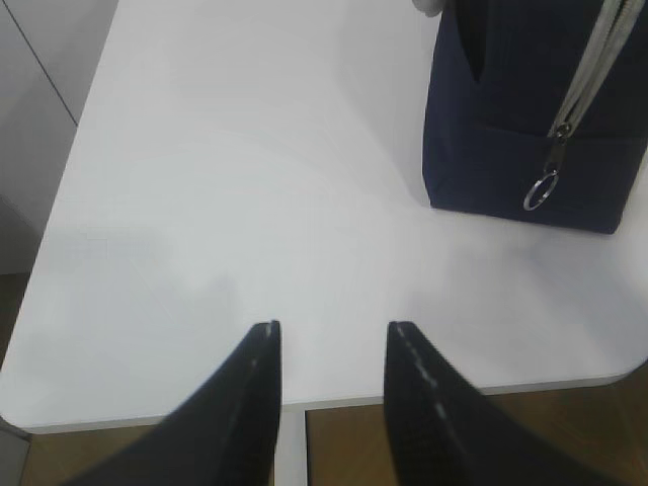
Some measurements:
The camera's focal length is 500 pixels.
From where the picture was taken, the spot at pixel <169, 187> is about 44.9 cm away.
Measured point to point, the spot at pixel <548, 215> and the spot at pixel <169, 187> are 31.9 cm apart.
The range from the camera to the spot at pixel <584, 24> is 27.4 cm.
The spot at pixel <207, 373> sits 34.6 cm from the camera.
Measured from the camera, the spot at pixel <492, 153> is 35.3 cm away.
Between the spot at pixel <548, 215> and the spot at pixel <152, 403>, the lens is nearest to the spot at pixel <152, 403>.
The distance of the spot at pixel <207, 373> from the spot at pixel <152, 403> is about 3.9 cm.
